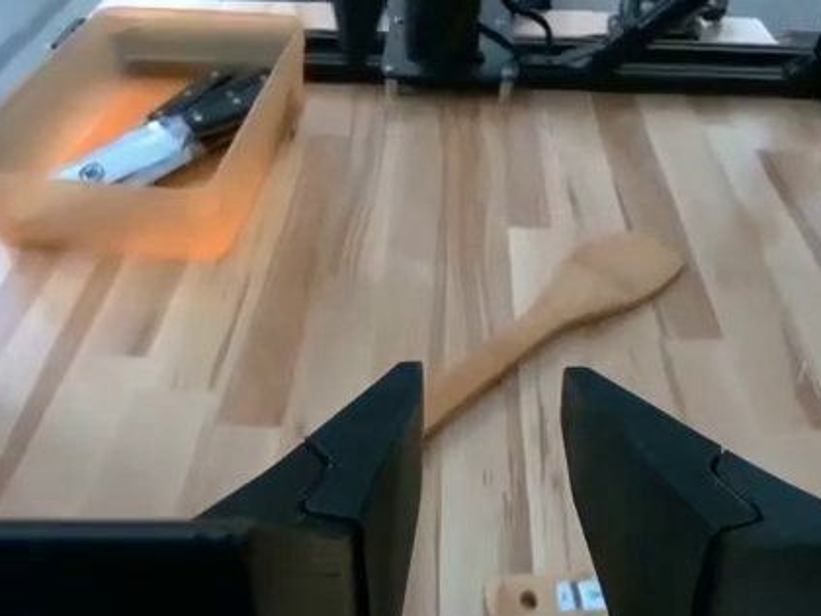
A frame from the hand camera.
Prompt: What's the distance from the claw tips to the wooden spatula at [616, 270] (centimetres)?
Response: 34.5 centimetres

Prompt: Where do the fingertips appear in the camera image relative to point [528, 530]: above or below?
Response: above

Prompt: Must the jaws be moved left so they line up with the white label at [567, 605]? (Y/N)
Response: N

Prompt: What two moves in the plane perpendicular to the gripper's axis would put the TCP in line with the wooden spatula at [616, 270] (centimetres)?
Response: right 11.0 centimetres and down 7.7 centimetres

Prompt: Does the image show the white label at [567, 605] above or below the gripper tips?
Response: below

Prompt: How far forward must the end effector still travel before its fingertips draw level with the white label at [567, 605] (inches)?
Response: 4.8 inches

